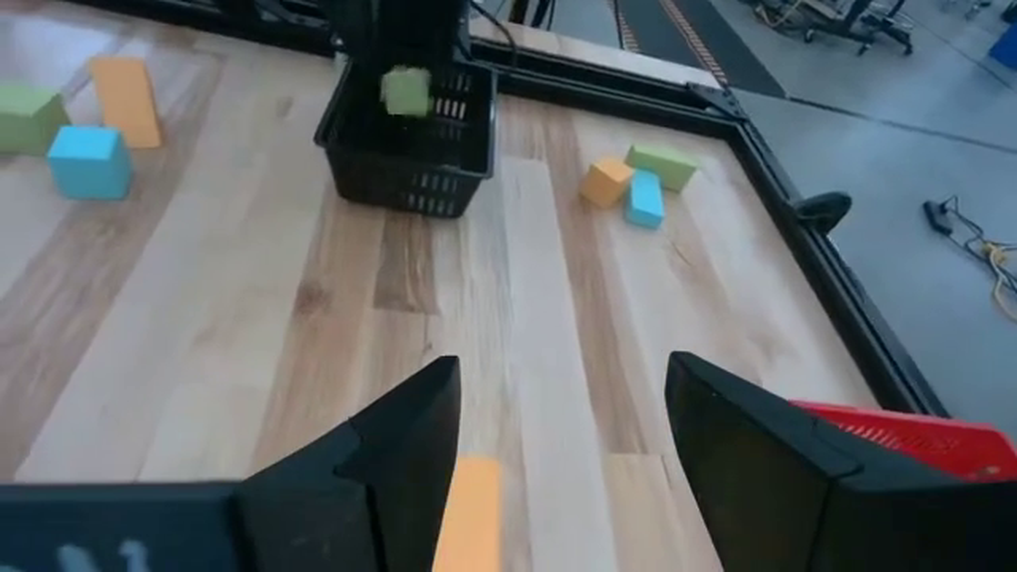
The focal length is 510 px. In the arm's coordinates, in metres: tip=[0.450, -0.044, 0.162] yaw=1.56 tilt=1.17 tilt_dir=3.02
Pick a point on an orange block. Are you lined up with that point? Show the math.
Orange block: at (466, 509)
Where the gripper would land if it went straight down: below the image
Offset right in the image ≈ 0.003 m
Offset up in the image ≈ 0.027 m
Image right, in the arm's axes = (cos(yaw), sin(yaw)) = (cos(1.56), sin(1.56)) = (0.011, 1.000)
Image up, in the arm's axes = (-sin(yaw), cos(yaw)) = (-1.000, 0.011)
Move = offset right × image right + offset up × image up = 0.003 × (0.011, 1.000) + 0.027 × (-1.000, 0.011) = (-0.027, 0.003) m
Goal = tip + move = (0.450, -0.044) + (-0.027, 0.003) = (0.423, -0.041) m
Distance to move = √((-0.027)² + 0.003²) = 0.027 m
Lined up (within 0.02 m)? 0.027 ≥ 0.02, so no
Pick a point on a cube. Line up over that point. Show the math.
Cube: at (404, 91)
Where the gripper would land if it went straight down: below the image
Offset right in the image ≈ -0.074 m
Offset up in the image ≈ 0.323 m
Image right, in the arm's axes = (cos(yaw), sin(yaw)) = (cos(1.56), sin(1.56)) = (0.011, 1.000)
Image up, in the arm's axes = (-sin(yaw), cos(yaw)) = (-1.000, 0.011)
Move = offset right × image right + offset up × image up = -0.074 × (0.011, 1.000) + 0.323 × (-1.000, 0.011) = (-0.324, -0.070) m
Goal = tip + move = (0.450, -0.044) + (-0.324, -0.070) = (0.126, -0.114) m
Distance to move = √((-0.324)² + (-0.070)²) = 0.331 m
Lined up before the move (within 0.02 m)? 0.331 ≥ 0.02, so no
